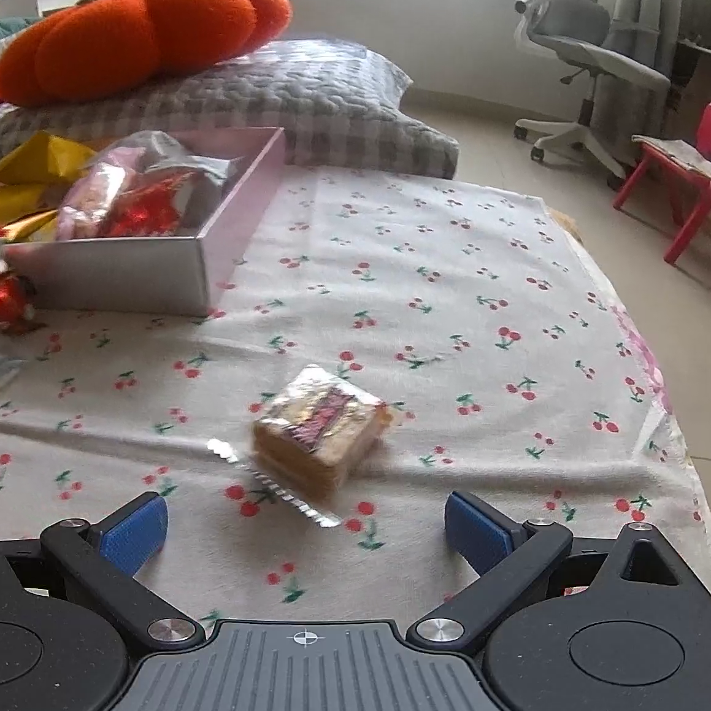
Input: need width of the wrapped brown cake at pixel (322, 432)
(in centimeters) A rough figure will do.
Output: Approximately 4 centimeters.
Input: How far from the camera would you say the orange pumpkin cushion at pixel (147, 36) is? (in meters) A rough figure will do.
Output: Approximately 0.33 meters.
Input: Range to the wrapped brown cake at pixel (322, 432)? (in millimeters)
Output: Approximately 154 millimeters.
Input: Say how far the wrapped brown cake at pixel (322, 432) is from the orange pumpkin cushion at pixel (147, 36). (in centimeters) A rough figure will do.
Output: Approximately 42 centimeters.
